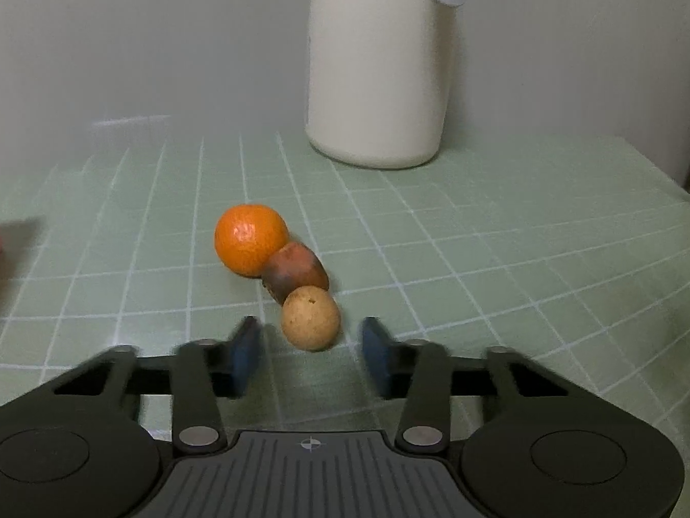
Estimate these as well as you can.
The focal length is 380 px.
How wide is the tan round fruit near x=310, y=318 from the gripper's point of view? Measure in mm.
My estimate is 25 mm.
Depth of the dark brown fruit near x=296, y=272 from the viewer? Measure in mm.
Looks like 165 mm.
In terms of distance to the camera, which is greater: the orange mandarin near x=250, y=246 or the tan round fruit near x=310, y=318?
The orange mandarin is more distant.
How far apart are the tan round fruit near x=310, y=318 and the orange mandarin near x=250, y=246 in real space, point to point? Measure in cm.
It's about 5.1 cm.
